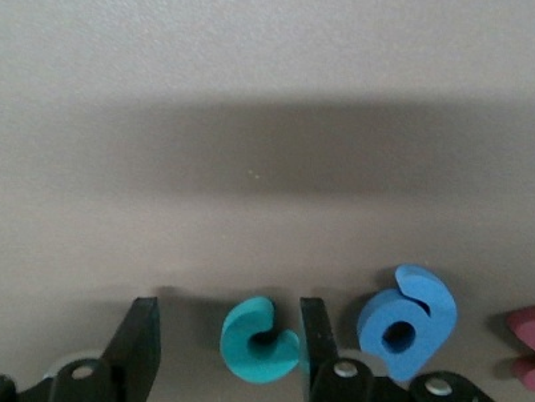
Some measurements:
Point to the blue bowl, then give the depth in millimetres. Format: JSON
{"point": null, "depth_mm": null}
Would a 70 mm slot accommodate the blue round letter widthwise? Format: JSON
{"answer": true}
